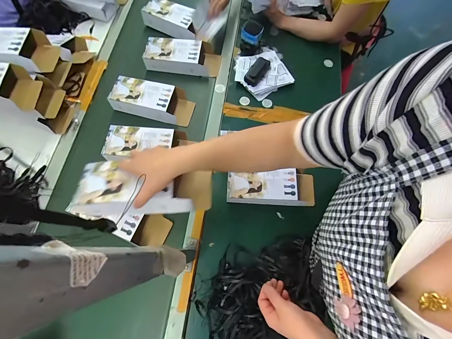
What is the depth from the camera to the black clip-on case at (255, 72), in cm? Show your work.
Edge pixels: (266, 59), (248, 85)
True size parallel to the image plane ≈ 10.7 cm
Apparent size = √((266 − 248)² + (85 − 59)²) = 32 px
Focal length ≈ 220 px
Distance = focal length × true size / apparent size = 220 × 10.7 / 32 = 73.6 cm
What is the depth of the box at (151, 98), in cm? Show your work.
Edge pixels: (111, 89), (194, 110)
True size parallel to the image plane ≈ 27.5 cm
Apparent size = √((194 − 111)² + (110 − 89)²) = 86 px
Distance = focal length × true size / apparent size = 220 × 27.5 / 86 = 70.3 cm
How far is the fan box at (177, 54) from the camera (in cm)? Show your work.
Edge pixels: (143, 52), (220, 61)
True size parallel to the image plane ≈ 27.3 cm
Apparent size = √((220 − 143)² + (61 − 52)²) = 78 px
Distance = focal length × true size / apparent size = 220 × 27.3 / 78 = 77.0 cm
